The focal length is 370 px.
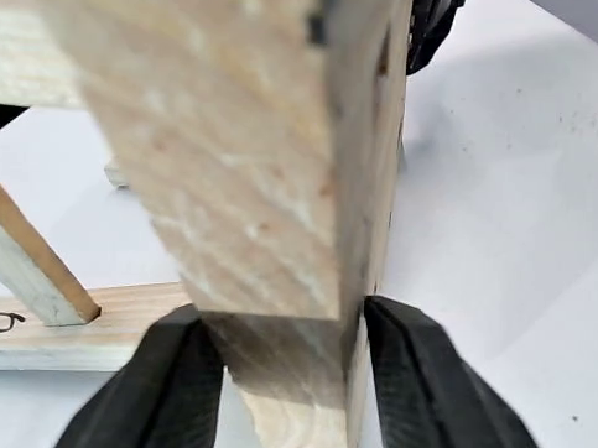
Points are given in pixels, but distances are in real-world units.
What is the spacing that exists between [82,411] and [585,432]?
0.483 feet

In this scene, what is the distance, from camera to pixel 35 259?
0.465 ft

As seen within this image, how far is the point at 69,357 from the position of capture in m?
0.164

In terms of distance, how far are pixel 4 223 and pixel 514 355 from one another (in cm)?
19.5

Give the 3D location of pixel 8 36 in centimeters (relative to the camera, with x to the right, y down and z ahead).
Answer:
(-6.2, -4.0, 8.3)

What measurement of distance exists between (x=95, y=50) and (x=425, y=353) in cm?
6.7

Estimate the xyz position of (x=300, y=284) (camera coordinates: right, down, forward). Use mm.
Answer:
(0, 10, 63)

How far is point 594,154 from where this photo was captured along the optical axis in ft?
0.761

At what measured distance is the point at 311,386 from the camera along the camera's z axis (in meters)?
0.080

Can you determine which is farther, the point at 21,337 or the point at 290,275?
the point at 21,337

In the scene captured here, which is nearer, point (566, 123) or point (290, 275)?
point (290, 275)

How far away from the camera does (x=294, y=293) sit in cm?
6.4

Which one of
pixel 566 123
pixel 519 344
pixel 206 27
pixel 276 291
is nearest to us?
pixel 206 27

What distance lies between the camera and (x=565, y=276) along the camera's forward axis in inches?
6.61

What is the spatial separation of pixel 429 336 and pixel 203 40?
0.060 m

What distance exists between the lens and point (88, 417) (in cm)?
5.6

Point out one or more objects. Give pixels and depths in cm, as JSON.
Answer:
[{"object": "crossbar", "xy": [43, 328], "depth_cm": 17.2}]

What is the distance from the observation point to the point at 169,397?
0.195 feet
